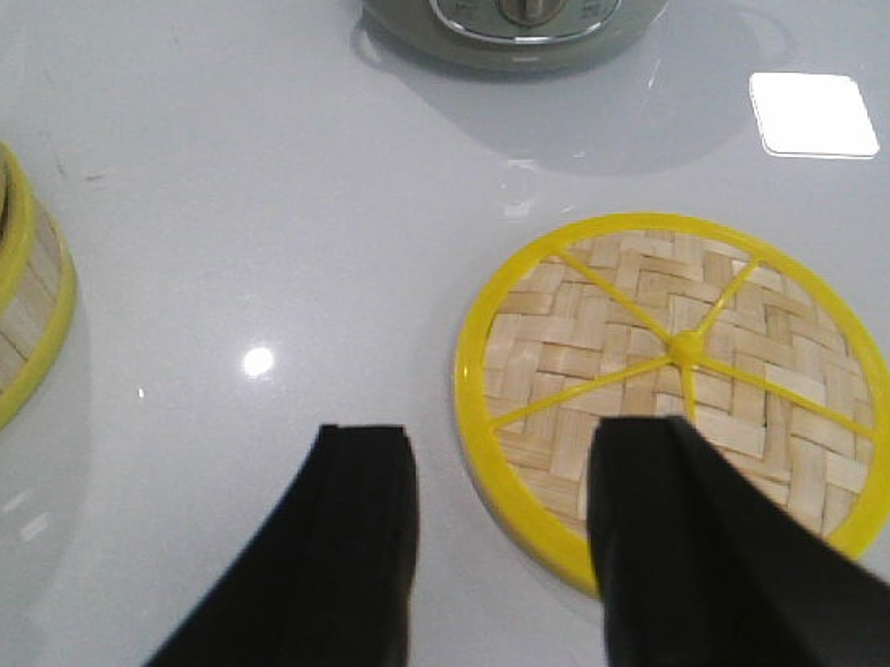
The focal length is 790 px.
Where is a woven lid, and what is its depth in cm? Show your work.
Location: (636, 314)
Endpoints: (461, 423), (882, 363)
Size in pixels = sqrt((882 - 461)**2 + (423 - 363)**2) = 425 px
Physical size ~ 21.7 cm
Distance = focal length * physical size / size in pixels = 790 * 21.7 / 425 = 40.3 cm
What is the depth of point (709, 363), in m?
0.382
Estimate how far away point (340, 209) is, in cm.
48.1
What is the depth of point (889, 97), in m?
0.564
